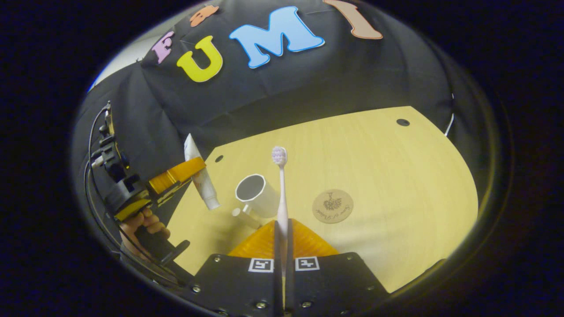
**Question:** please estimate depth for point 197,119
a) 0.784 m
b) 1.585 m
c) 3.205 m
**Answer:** a) 0.784 m

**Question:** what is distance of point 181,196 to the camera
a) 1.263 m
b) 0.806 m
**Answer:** b) 0.806 m

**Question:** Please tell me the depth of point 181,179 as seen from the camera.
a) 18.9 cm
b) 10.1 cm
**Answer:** a) 18.9 cm

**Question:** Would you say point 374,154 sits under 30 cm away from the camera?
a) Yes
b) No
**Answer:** b) No

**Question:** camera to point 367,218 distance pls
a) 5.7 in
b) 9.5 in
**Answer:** b) 9.5 in

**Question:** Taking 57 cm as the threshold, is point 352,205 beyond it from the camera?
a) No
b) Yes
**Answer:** a) No

